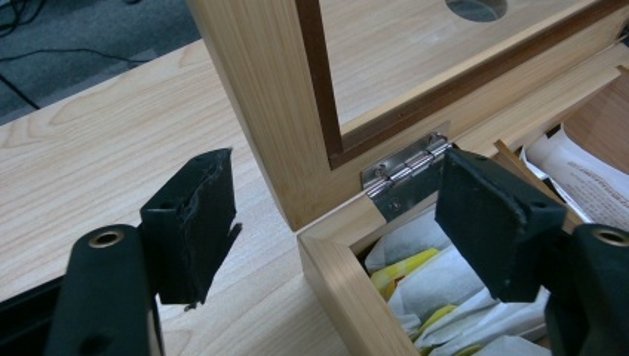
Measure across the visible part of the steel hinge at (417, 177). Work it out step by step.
Real span ~ 1.8 cm
Opposite edges: (400, 150), (428, 194)
Apparent span = sqrt((428 - 400)**2 + (194 - 150)**2) = 52 px
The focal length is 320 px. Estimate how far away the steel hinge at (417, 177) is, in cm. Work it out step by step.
Distance = focal length * real span / apparent span = 320 * 1.8 / 52 = 11.1 cm
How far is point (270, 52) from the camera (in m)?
0.065
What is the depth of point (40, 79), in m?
1.081
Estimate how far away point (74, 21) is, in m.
1.204
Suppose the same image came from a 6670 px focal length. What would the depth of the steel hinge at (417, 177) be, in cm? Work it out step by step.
Distance = focal length * real span / apparent span = 6670 * 1.8 / 52 = 230.9 cm
